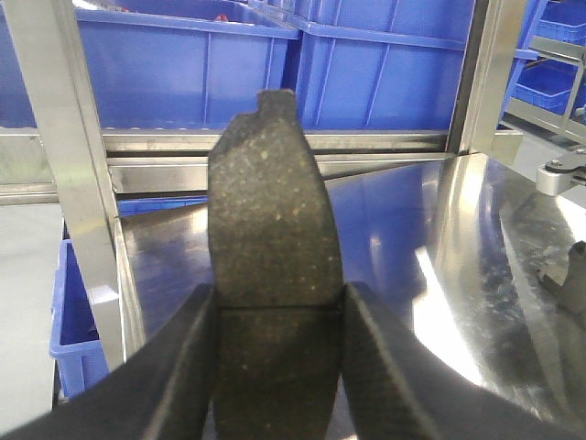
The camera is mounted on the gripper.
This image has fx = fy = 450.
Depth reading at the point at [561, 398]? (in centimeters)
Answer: 36.6cm
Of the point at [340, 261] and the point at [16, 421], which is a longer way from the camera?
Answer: The point at [16, 421]
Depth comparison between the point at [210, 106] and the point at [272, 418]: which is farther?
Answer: The point at [210, 106]
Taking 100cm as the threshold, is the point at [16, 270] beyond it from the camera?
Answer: Yes
